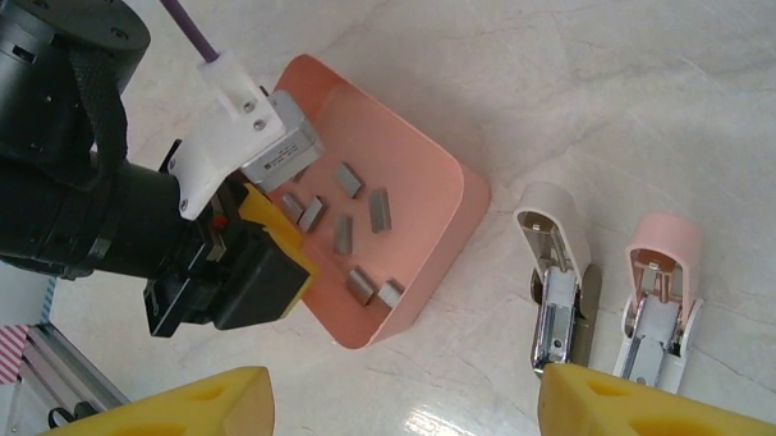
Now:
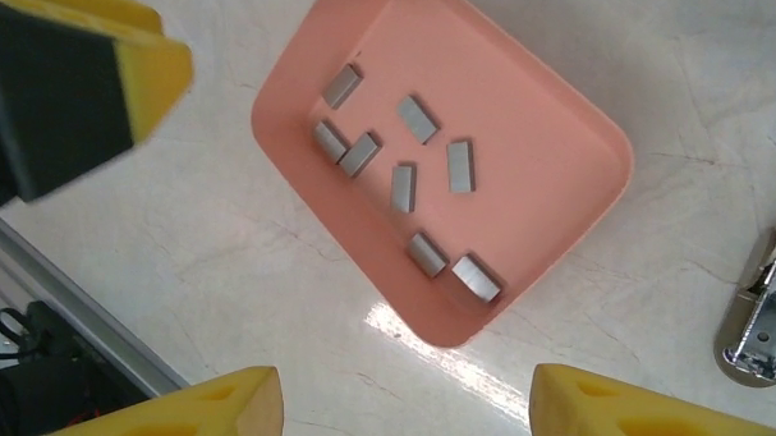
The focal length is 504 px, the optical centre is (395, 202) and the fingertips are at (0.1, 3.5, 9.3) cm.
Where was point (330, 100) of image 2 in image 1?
[292, 176]
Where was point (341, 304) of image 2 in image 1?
[291, 368]
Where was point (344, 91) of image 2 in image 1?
[301, 168]
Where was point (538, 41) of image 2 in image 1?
[425, 119]
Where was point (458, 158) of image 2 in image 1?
[376, 205]
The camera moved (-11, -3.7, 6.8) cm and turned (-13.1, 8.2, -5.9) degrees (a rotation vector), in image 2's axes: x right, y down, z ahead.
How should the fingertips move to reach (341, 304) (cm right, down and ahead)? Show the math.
Same point in image 1: (291, 368)
Lens distortion: small
Corrected for the turn = (291, 368) rotated by (13.1, -8.2, 5.9) degrees = (209, 236)
Disparity in x = 209 - 341 = -132 px
Pixels from centre = 209 - 395 = -186 px
Depth = (focal length · move right - pixels from centre · move ahead) / disparity = (504 · (-11) - (-186) · 6.8) / (-132) = (-5544 - (-1264.8)) / (-132) = -4279.2 / (-132) = 32.4 cm
Right of the camera = (x - centre x) · depth / focal length = (341 - 395) · 32.4 / 504 = -3.5 cm
Down from the camera = (y - centre y) · depth / focal length = (304 - 202) · 32.4 / 504 = 6.6 cm
From the fingertips = (right, down, depth) - fingertips = (-3.5, 6.6, 32.4) - (0.1, 3.5, 9.3) = (-3.6, 3.1, 23.1) cm
Would the fingertips close on that exact spot? no
